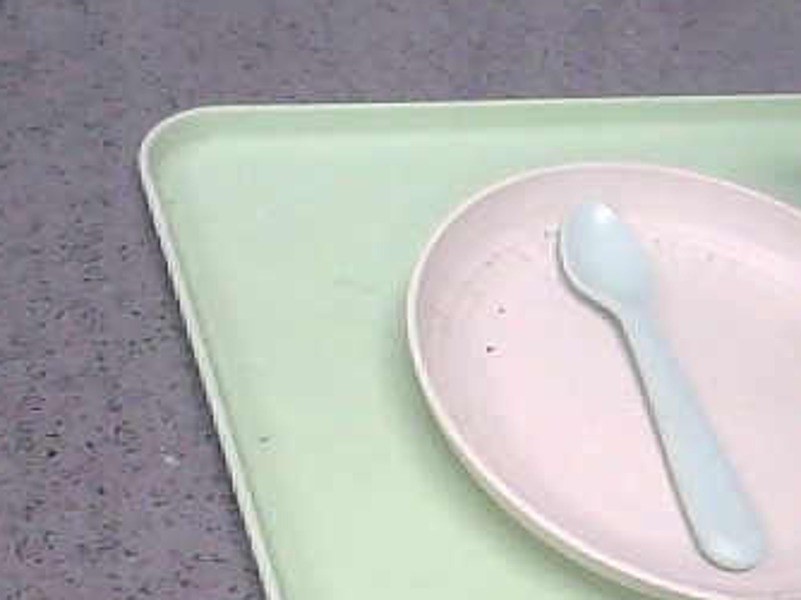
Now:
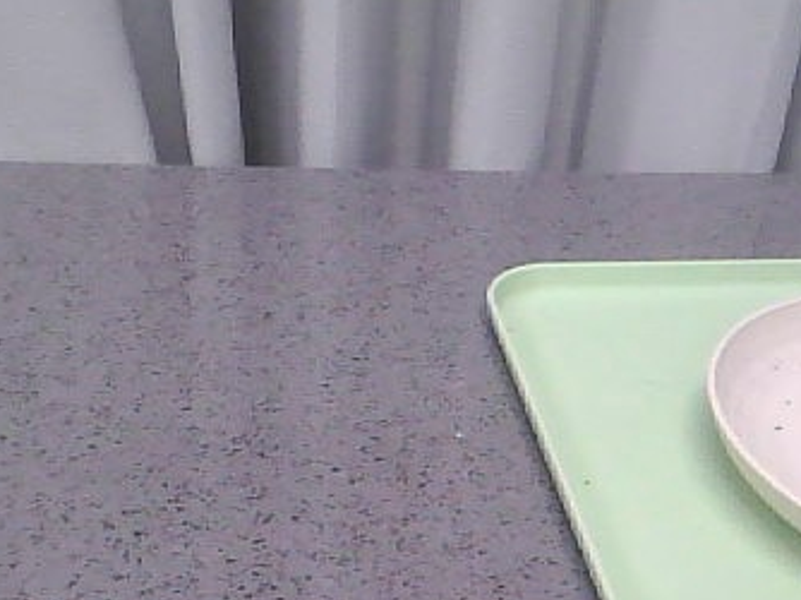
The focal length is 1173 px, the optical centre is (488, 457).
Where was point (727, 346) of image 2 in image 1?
[432, 253]
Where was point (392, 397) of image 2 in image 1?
[13, 314]
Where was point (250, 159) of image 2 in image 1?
out of view
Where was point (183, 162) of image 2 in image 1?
out of view
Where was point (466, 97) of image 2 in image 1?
out of view
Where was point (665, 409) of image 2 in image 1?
[360, 321]
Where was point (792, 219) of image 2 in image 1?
[518, 25]
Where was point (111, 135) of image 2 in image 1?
out of view
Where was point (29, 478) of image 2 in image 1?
out of view
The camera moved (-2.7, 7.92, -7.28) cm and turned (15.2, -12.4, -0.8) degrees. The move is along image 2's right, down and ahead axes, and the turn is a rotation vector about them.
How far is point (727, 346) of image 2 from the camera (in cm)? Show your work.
Match in image 1: (432, 253)
Lens distortion: small
With the camera's turn undone = (432, 253) rotated by (-15.2, 12.4, 0.8) degrees = (689, 568)
Parallax in y = 568 - 346 = 222 px
Pixels from centre = 568 - 457 = 111 px
Depth = (focal length * move down - pixels from centre * move ahead) / parallax = (1173 * 7.92 - 111 * (-7.28)) / 222 = (9290.16 - (-808.08)) / 222 = 10098.24 / 222 = 45.5 cm
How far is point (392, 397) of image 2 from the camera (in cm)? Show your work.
Match in image 1: (13, 314)
Lens distortion: small
With the camera's turn undone = (13, 314) rotated by (-15.2, 12.4, 0.8) degrees = (289, 623)
Parallax in y = 623 - 397 = 226 px
Pixels from centre = 623 - 457 = 166 px
Depth = (focal length * move down - pixels from centre * move ahead) / parallax = (1173 * 7.92 - 166 * (-7.28)) / 226 = (9290.16 - (-1208.48)) / 226 = 10498.64 / 226 = 46.5 cm
